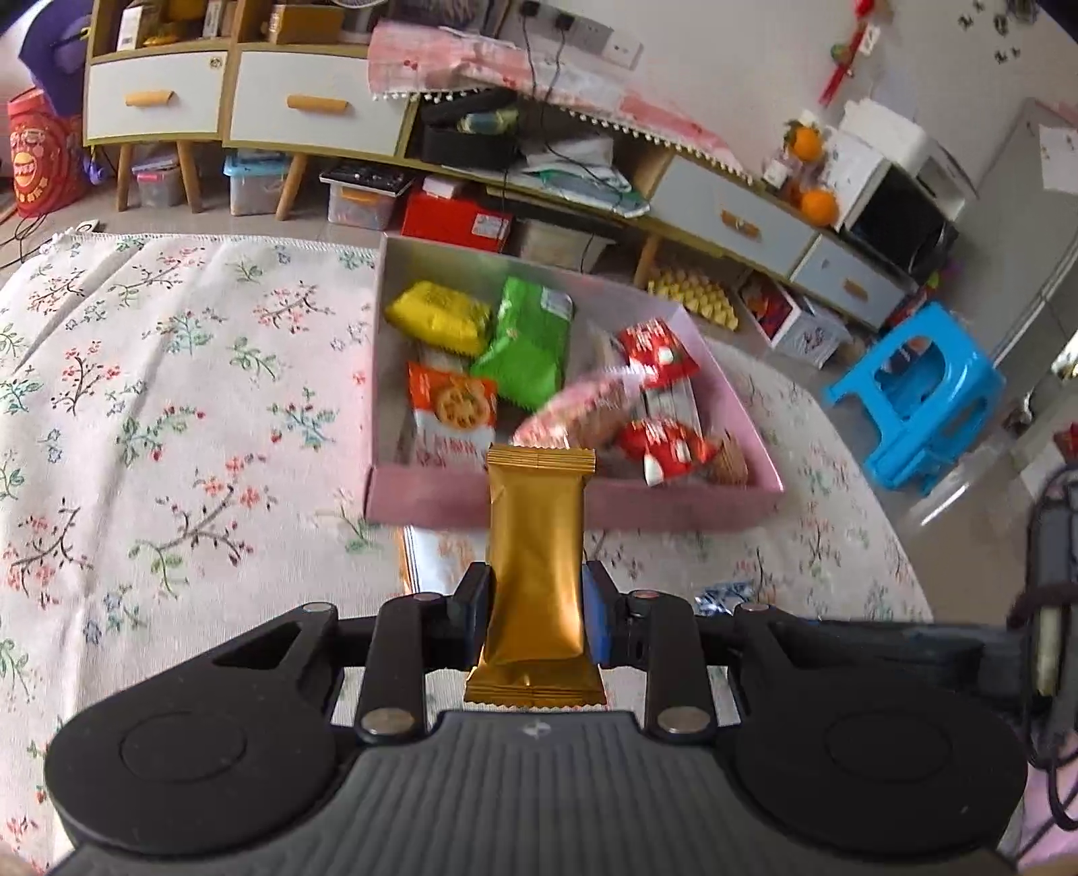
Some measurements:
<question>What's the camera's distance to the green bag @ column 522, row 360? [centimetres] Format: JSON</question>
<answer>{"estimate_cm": 28.3}</answer>
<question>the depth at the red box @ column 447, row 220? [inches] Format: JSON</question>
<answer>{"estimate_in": 38.6}</answer>
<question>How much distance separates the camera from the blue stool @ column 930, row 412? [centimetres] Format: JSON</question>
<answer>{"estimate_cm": 99.0}</answer>
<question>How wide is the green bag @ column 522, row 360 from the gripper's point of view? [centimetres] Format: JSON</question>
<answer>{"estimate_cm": 4.4}</answer>
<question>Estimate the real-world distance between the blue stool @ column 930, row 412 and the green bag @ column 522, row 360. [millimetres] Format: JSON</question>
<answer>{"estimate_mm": 1247}</answer>
